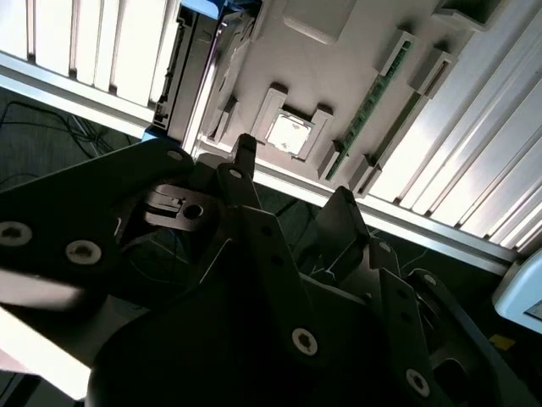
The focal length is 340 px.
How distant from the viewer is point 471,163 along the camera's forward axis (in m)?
0.339

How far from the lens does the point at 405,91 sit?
30.0cm

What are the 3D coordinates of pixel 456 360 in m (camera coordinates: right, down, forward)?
(0.051, 0.044, 0.092)

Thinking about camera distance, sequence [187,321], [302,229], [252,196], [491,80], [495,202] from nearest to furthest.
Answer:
[187,321], [252,196], [491,80], [495,202], [302,229]

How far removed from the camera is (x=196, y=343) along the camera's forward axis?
0.205 feet

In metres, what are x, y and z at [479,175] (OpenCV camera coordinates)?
(0.218, -0.028, 0.345)

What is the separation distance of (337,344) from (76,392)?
0.173 feet

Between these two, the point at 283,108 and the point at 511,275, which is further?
the point at 511,275

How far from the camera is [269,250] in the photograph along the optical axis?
82 mm

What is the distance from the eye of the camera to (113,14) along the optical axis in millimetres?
291

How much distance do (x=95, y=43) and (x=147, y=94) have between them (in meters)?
0.062

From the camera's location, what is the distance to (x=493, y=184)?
1.146 ft

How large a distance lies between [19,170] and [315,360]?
164.4 centimetres

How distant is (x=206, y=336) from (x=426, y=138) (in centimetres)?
32.5

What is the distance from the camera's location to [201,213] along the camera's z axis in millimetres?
106

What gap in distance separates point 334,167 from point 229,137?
108 millimetres

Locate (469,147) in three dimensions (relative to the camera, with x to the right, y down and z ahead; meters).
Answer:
(0.198, -0.054, 0.330)

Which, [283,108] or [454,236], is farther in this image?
[454,236]

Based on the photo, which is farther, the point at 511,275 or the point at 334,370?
the point at 511,275

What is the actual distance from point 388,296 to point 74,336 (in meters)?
0.073

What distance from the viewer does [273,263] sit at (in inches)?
3.15

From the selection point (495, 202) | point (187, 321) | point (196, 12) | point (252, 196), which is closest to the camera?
point (187, 321)

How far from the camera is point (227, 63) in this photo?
191 mm
